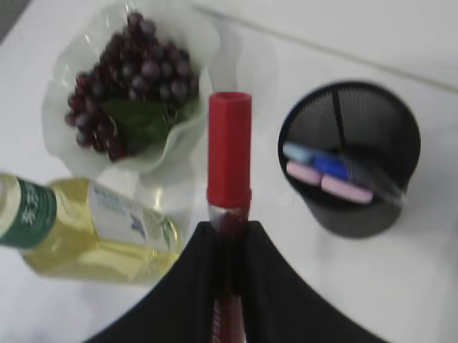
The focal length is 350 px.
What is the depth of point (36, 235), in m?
0.214
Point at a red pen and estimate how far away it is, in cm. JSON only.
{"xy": [230, 116], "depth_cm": 9.4}
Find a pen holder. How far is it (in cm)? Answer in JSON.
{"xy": [356, 119], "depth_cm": 25.5}
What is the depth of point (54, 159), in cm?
45.5
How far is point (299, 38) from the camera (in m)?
0.377
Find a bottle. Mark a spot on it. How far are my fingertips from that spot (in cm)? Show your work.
Where the fingertips would meet: pixel (227, 231), depth ≈ 12.1 cm
Bottle: pixel (74, 229), depth ≈ 23.0 cm
Forward = object depth - fingertip depth = 23.0 - 12.1 = 10.9 cm
Right of the fingertips ≈ -10.1 cm
Down from the fingertips ≈ 2.1 cm
Straight-line distance = √(forward² + right² + down²) = √(10.9² + (-10.1)² + 2.1²) = 15.0 cm
